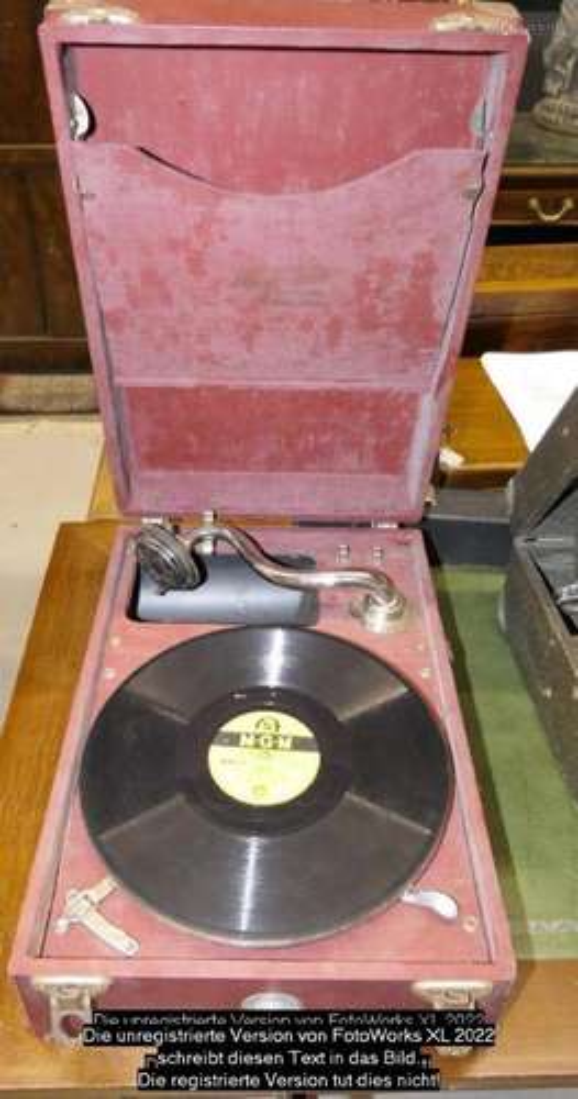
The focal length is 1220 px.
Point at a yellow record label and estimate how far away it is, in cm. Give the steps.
Location: (264, 757)
Opposite edges: (209, 759), (319, 755)
Apparent size = √((319 − 209)² + (759 − 755)²) = 110 px
Actual size ≈ 7.8 cm
Distance from the camera = focal length × actual size ÷ apparent size = 1220 × 7.8 ÷ 110 = 86.5 cm
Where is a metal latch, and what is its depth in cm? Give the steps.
Location: (95, 917)
Opposite edges: (67, 893), (135, 952)
Apparent size = √((135 − 67)² + (952 − 893)²) = 90 px
Actual size ≈ 5.7 cm
Distance from the camera = focal length × actual size ÷ apparent size = 1220 × 5.7 ÷ 90 = 77.3 cm
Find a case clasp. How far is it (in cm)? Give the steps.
Location: (69, 1005)
Opposite edges: (58, 1042), (78, 977)
Apparent size = √((78 − 58)² + (1042 − 977)²) = 68 px
Actual size ≈ 4.3 cm
Distance from the camera = focal length × actual size ÷ apparent size = 1220 × 4.3 ÷ 68 = 77.1 cm
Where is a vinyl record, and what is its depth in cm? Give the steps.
Location: (264, 785)
Opposite edges: (80, 785), (449, 785)
Apparent size = 449 − 80 = 369 px
Actual size ≈ 25.5 cm
Distance from the camera = focal length × actual size ÷ apparent size = 1220 × 25.5 ÷ 369 = 84.3 cm
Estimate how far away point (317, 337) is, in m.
0.96
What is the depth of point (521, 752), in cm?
96.7
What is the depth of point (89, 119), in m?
0.86
